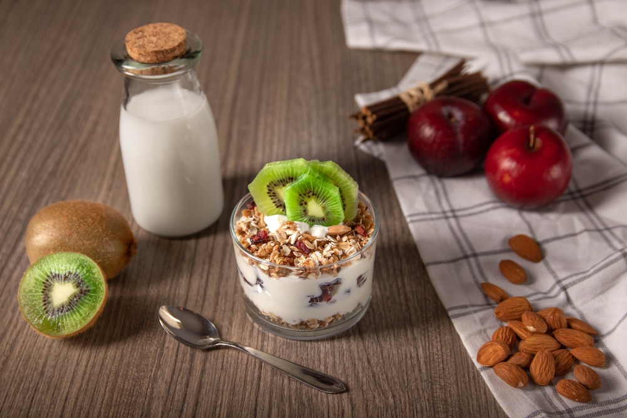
(1) Taking depth into account, what's the distance between the bundle of cinnamon sticks at (412, 98) and the whole kiwi fruit at (81, 234)?
Solution: 26.9 cm
(2) Can you tell how far the bundle of cinnamon sticks at (412, 98) is from the camera?
Solution: 68.5 cm
(3) Depth estimate for the surface at (556, 260), please.
Solution: 58.4 cm
(4) Let me know the depth of the metal spoon at (211, 339).
Solution: 52.9 cm
(5) Work out how far the kiwi slice at (62, 294) is from the camera's viewpoint.
Solution: 52.1 cm
(6) what's the gap in depth from the whole kiwi fruit at (81, 234) to the surface at (0, 42)
Solution: 25.9 cm
(7) What's the length of the vector from the metal spoon at (211, 339) to the surface at (587, 207)?
Solution: 27.0 cm
